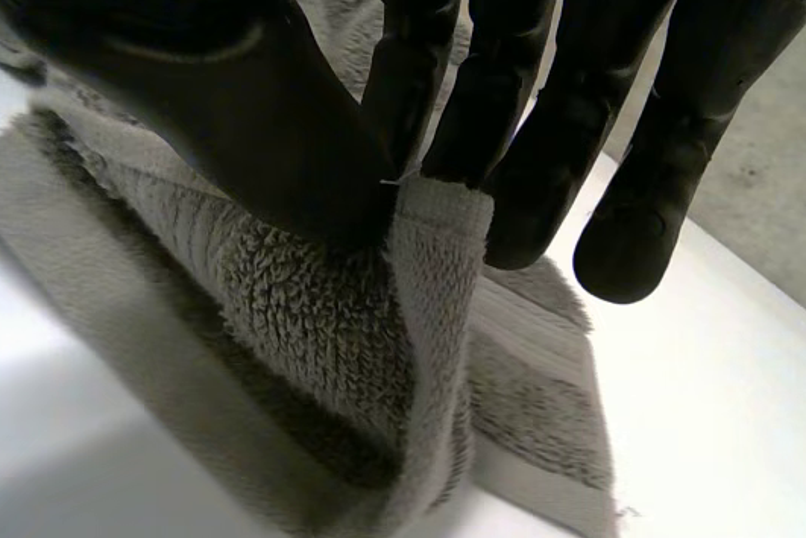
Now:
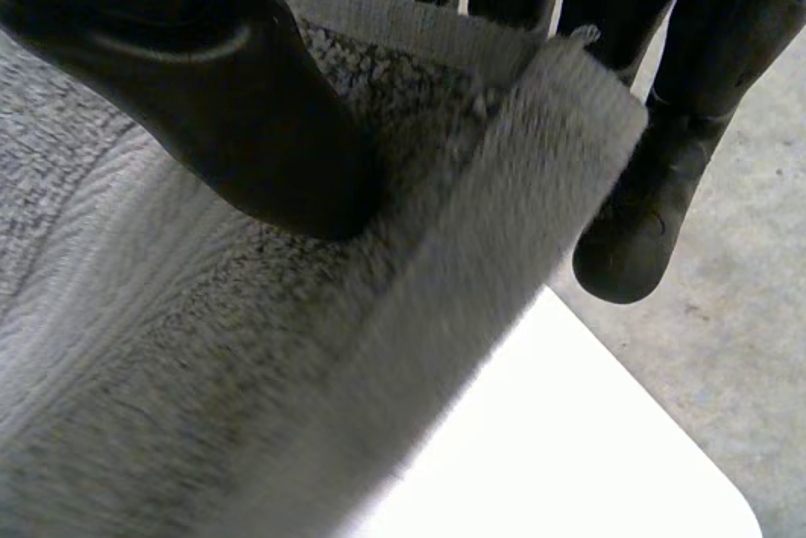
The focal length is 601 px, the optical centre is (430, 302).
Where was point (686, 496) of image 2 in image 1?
out of view
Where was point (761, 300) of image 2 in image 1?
out of view
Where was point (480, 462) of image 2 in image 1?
out of view
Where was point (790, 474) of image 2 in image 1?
out of view
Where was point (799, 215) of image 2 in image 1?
out of view
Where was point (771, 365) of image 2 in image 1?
out of view
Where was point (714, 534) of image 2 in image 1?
out of view
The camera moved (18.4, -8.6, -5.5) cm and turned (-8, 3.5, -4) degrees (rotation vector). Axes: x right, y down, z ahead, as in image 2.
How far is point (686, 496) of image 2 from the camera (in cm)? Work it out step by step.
Same point in image 1: out of view, so can't triangulate
Depth by eye ≈ 60.9 cm
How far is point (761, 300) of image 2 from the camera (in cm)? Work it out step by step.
Same point in image 1: out of view, so can't triangulate
Depth by eye ≈ 62.3 cm
